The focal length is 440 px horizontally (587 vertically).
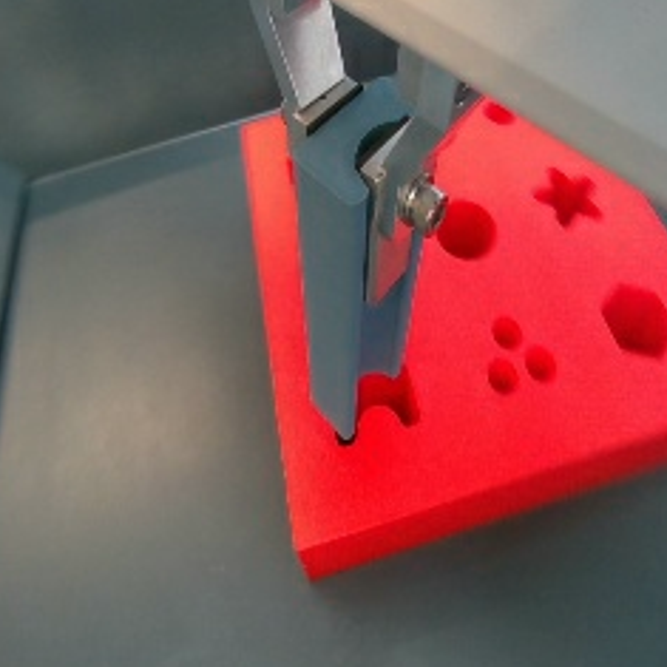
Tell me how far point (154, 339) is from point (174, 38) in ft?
0.608

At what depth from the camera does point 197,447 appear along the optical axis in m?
0.268

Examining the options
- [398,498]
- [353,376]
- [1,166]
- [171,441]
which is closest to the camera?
[353,376]

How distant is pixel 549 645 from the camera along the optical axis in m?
0.212

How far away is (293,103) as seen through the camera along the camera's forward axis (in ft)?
0.406

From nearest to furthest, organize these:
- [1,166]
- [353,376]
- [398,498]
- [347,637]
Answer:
[353,376] < [398,498] < [347,637] < [1,166]

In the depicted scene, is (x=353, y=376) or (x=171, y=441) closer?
(x=353, y=376)

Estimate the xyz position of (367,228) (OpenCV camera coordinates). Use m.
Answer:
(0.010, -0.022, 0.126)

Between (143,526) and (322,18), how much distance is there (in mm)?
222

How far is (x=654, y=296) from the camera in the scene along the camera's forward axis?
23.5cm

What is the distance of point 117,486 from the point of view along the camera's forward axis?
0.260m

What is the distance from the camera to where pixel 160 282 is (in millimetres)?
325

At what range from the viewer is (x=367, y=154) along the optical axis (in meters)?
0.125

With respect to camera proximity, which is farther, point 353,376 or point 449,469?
point 449,469

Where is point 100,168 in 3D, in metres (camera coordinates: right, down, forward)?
(-0.204, -0.108, 0.385)

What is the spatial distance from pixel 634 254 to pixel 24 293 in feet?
1.342

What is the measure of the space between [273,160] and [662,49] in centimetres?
26.2

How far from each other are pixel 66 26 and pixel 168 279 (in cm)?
16.2

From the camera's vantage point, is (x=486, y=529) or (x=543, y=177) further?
(x=543, y=177)

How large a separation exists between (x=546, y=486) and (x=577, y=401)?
3.5 centimetres

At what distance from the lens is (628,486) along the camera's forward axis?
0.241 m

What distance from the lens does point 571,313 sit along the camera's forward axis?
0.232 m

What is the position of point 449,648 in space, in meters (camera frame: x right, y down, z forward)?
(0.057, 0.116, 0.214)
